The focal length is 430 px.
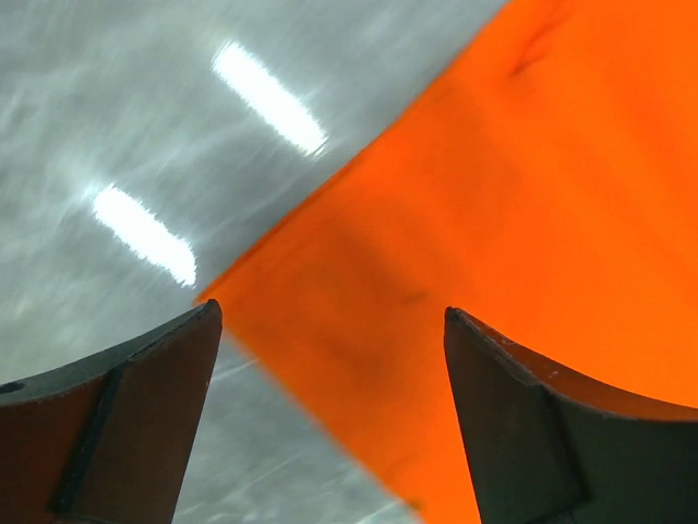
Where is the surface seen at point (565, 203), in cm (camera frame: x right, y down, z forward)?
(11.8, -3.3, 23.0)

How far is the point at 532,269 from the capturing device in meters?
0.235

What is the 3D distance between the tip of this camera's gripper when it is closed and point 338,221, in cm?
7.3

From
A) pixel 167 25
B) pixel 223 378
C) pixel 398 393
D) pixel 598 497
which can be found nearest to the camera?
pixel 598 497

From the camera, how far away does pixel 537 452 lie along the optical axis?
0.075 meters

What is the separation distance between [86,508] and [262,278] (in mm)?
139

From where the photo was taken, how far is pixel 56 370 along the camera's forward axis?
0.088m

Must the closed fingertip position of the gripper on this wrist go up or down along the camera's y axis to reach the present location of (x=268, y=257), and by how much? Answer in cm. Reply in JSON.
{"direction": "up", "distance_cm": 2.1}

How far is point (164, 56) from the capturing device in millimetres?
180

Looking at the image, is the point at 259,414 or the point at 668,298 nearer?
the point at 259,414

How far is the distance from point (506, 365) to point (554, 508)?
0.029 metres

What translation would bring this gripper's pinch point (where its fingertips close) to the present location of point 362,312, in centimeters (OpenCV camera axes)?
(1.4, 0.7, 7.5)

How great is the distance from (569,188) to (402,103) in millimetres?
103

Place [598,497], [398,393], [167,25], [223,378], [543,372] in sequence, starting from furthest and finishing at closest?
[398,393], [223,378], [167,25], [543,372], [598,497]

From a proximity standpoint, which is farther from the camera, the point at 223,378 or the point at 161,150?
the point at 223,378

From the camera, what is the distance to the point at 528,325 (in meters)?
0.244

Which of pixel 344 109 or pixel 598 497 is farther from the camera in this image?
pixel 344 109

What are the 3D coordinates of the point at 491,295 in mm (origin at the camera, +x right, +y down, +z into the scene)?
(79, 17, 235)

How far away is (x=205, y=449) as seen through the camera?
228mm

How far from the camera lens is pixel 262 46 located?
0.611 ft

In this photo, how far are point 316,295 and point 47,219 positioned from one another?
0.126 meters

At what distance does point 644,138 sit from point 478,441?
0.210 meters

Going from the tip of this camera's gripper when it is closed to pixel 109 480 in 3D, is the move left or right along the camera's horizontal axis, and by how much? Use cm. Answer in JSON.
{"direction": "left", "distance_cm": 4.0}

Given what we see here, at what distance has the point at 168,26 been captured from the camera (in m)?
0.178

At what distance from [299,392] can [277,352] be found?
0.088 ft

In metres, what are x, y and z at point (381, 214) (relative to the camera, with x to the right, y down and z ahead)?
(0.017, -0.025, 0.214)

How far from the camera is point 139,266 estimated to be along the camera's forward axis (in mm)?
199
